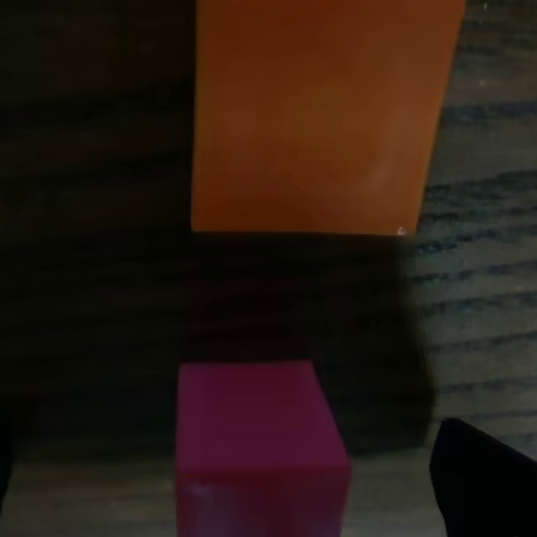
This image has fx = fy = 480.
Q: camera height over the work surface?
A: 3.0 inches.
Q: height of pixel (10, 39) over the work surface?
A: 0.0 inches.
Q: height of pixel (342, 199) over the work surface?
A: 1.1 inches.
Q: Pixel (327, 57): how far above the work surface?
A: 1.1 inches.
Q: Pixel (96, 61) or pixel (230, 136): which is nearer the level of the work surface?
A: Pixel (96, 61).
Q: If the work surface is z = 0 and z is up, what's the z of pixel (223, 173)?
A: 1.1 inches.
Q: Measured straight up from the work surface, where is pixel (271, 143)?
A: 1.1 inches.
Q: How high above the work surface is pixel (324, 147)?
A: 1.1 inches.
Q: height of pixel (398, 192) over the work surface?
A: 1.1 inches.
